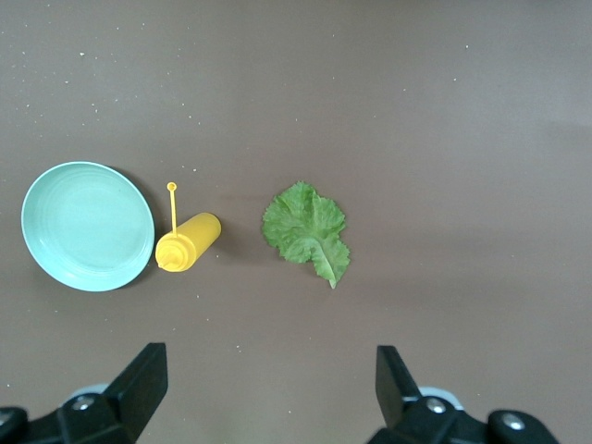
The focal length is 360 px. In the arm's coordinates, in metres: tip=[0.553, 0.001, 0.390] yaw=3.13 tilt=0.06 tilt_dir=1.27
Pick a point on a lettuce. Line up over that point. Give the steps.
Lettuce: at (302, 222)
Going straight down, the gripper lands at: (292, 219)
Gap right in the image ≈ 0.015 m
Gap up in the image ≈ -0.004 m
Image right, in the arm's axes = (cos(yaw), sin(yaw)) = (cos(3.13), sin(3.13)) = (-1.000, 0.012)
Image up, in the arm's axes = (-sin(yaw), cos(yaw)) = (-0.012, -1.000)
Move = gap right · image right + gap up · image up = 0.015 · (-1.000, 0.012) + (-0.004) · (-0.012, -1.000) = (-0.015, 0.004) m
New position = tip + move = (0.553, 0.001) + (-0.015, 0.004) = (0.538, 0.005) m
Distance to move = √((-0.015)² + 0.004²) = 0.016 m
Lined up to begin with (within 0.02 m)? 0.016 < 0.02, so yes
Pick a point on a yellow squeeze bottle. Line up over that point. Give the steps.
Yellow squeeze bottle: at (181, 245)
Going straight down, the gripper lands at: (292, 219)
Gap right in the image ≈ -0.124 m
Gap up in the image ≈ -0.005 m
Image right, in the arm's axes = (cos(yaw), sin(yaw)) = (cos(3.13), sin(3.13)) = (-1.000, 0.012)
Image up, in the arm's axes = (-sin(yaw), cos(yaw)) = (-0.012, -1.000)
Move = gap right · image right + gap up · image up = -0.124 · (-1.000, 0.012) + (-0.005) · (-0.012, -1.000) = (0.124, 0.004) m
New position = tip + move = (0.553, 0.001) + (0.124, 0.004) = (0.677, 0.005) m
Distance to move = √(0.124² + 0.004²) = 0.124 m
Lined up to begin with (within 0.02 m)? 0.124 ≥ 0.02, so no
